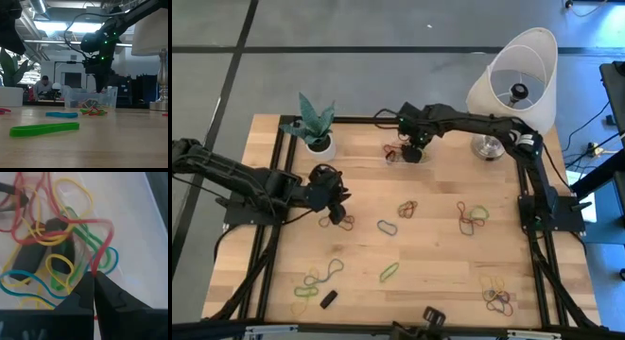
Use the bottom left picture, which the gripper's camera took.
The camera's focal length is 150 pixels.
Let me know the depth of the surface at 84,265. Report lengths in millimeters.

Approximately 168 millimeters

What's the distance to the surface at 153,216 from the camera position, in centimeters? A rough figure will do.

Approximately 18 centimeters

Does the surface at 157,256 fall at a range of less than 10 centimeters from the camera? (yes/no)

No

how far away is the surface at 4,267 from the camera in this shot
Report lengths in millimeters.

Approximately 153 millimeters

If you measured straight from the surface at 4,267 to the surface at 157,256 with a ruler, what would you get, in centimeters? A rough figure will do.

Approximately 18 centimeters

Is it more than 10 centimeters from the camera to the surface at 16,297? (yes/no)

Yes

